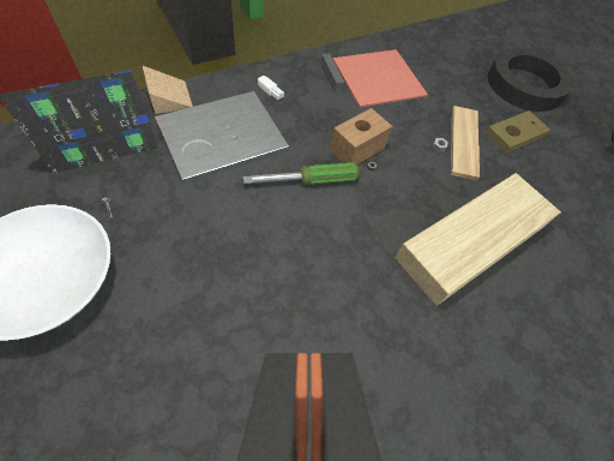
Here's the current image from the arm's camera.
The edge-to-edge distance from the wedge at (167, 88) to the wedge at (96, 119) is 2cm.
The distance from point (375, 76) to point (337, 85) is 7cm.
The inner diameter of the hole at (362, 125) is 2cm.
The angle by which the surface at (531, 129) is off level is 1°.
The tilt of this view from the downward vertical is 32°.
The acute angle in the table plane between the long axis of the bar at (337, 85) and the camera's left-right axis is 73°.
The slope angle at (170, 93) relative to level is 34°.
